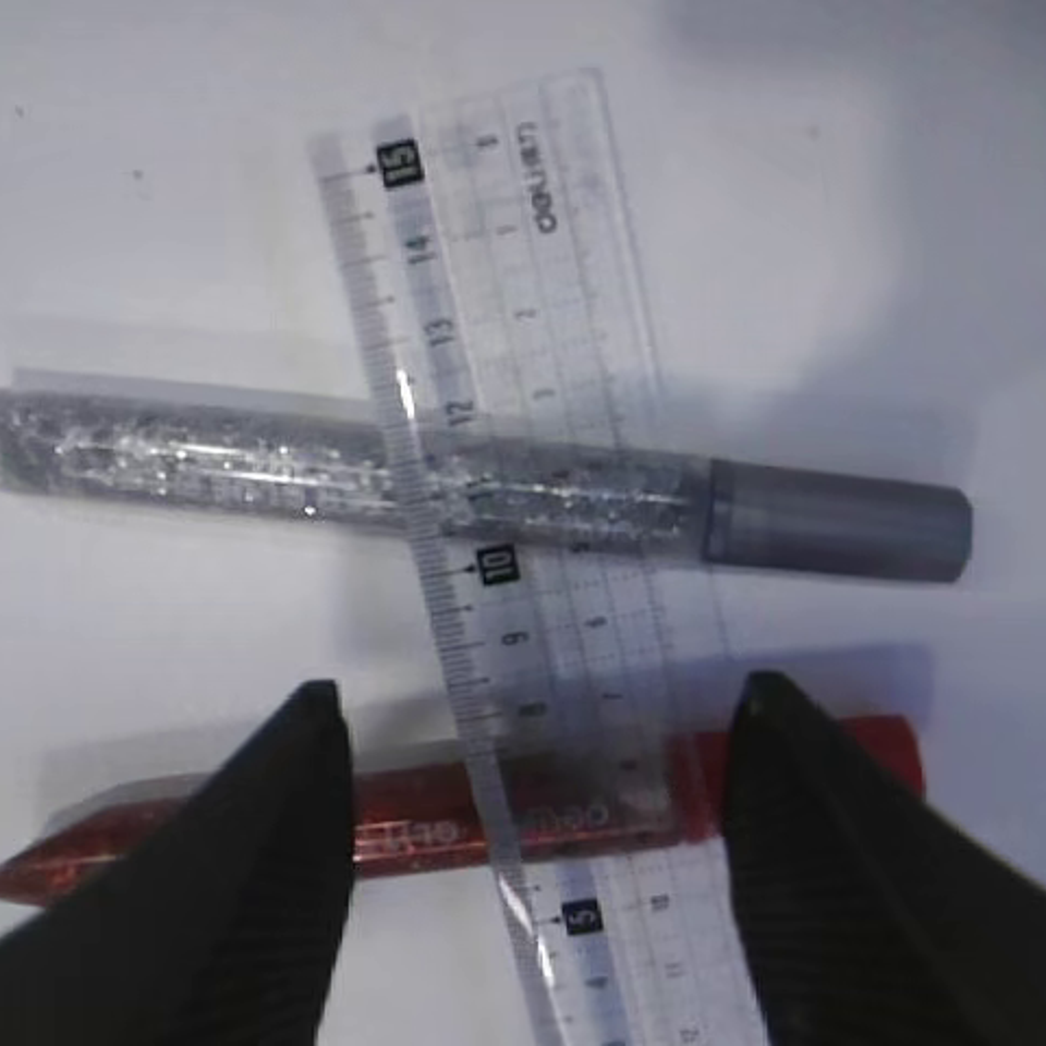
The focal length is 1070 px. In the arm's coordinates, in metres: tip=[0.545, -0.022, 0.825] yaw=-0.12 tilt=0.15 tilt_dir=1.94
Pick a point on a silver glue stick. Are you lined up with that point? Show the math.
Silver glue stick: pixel (454, 482)
Where the gripper would land: (539, 628)
Offset right in the image ≈ -0.010 m
Offset up in the image ≈ 0.020 m
Image right, in the arm's axes = (cos(yaw), sin(yaw)) = (cos(-0.12), sin(-0.12)) = (0.993, -0.120)
Image up, in the arm's axes = (-sin(yaw), cos(yaw)) = (0.120, 0.993)
Move = offset right · image right + offset up · image up = -0.010 · (0.993, -0.120) + 0.020 · (0.120, 0.993) = (-0.008, 0.021) m
New position = tip + move = (0.545, -0.022) + (-0.008, 0.021) = (0.537, -0.001) m
Distance to move = √((-0.008)² + 0.021²) = 0.022 m
Lined up (within 0.02 m)? 0.022 ≥ 0.02, so no
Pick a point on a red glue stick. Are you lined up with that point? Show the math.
Red glue stick: pixel (432, 818)
Where the gripper would land: (539, 628)
Offset right in the image ≈ -0.014 m
Offset up in the image ≈ -0.026 m
Image right, in the arm's axes = (cos(yaw), sin(yaw)) = (cos(-0.12), sin(-0.12)) = (0.993, -0.120)
Image up, in the arm's axes = (-sin(yaw), cos(yaw)) = (0.120, 0.993)
Move = offset right · image right + offset up · image up = -0.014 · (0.993, -0.120) + (-0.026) · (0.120, 0.993) = (-0.017, -0.024) m
New position = tip + move = (0.545, -0.022) + (-0.017, -0.024) = (0.528, -0.046) m
Distance to move = √((-0.017)² + (-0.024)²) = 0.029 m
Lined up (within 0.02 m)? 0.029 ≥ 0.02, so no
